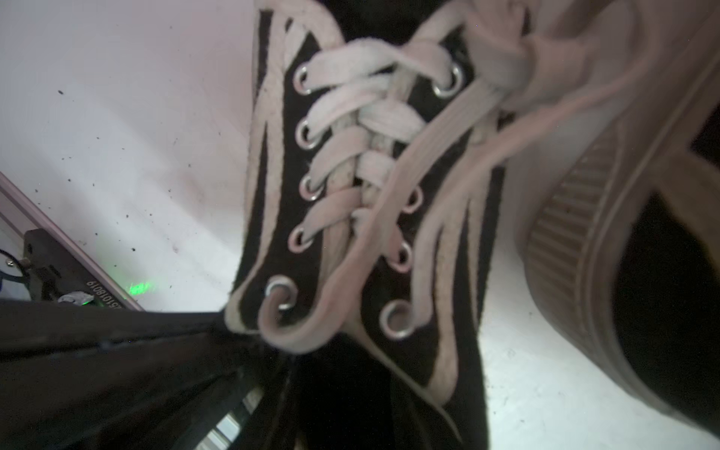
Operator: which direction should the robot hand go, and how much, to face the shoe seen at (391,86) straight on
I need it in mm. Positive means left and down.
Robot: [-11, -89]
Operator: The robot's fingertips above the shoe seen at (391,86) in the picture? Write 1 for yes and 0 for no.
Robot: 0
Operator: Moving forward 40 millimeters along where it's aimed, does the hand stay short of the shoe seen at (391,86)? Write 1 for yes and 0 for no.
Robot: 0
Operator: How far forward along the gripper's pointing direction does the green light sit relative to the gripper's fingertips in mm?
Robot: 103
